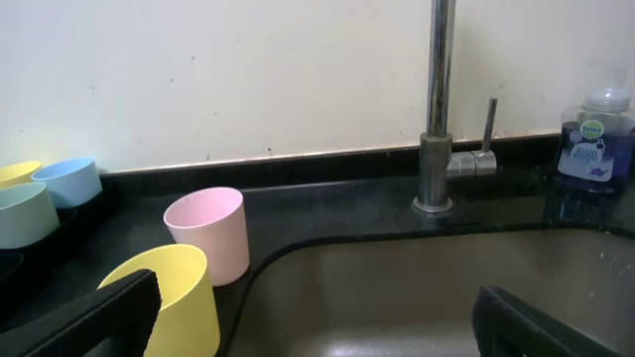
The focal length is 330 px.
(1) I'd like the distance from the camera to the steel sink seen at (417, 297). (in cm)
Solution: about 42.2 centimetres
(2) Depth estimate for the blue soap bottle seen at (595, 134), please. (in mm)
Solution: about 383 millimetres
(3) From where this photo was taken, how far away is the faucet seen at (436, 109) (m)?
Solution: about 0.363 metres
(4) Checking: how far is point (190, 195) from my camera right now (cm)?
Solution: about 34.3 centimetres
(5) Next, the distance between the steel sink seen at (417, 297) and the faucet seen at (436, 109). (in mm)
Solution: about 238 millimetres
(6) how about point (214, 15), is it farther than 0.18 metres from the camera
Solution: yes
